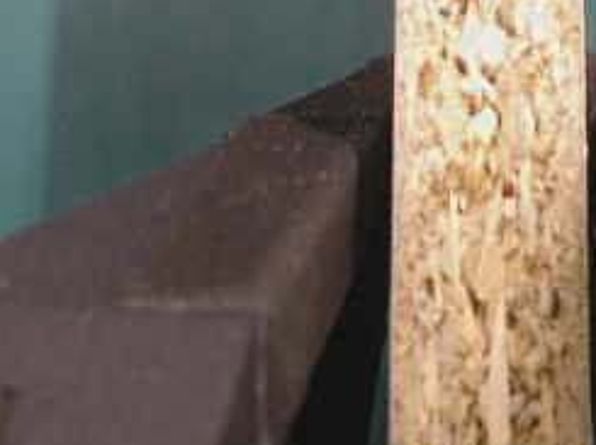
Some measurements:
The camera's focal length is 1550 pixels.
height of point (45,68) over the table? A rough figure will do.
0 millimetres
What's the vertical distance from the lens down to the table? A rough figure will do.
171 millimetres
